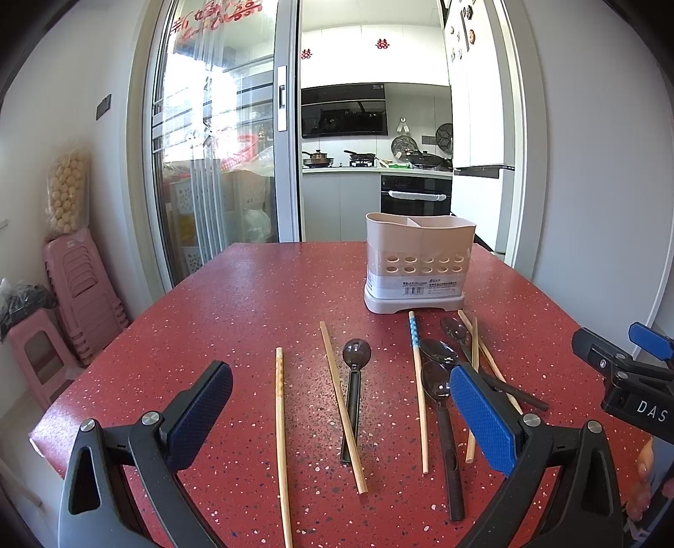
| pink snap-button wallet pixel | no pink snap-button wallet in view |
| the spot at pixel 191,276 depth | 554 mm |
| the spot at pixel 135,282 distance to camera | 1031 mm |
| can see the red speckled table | yes |
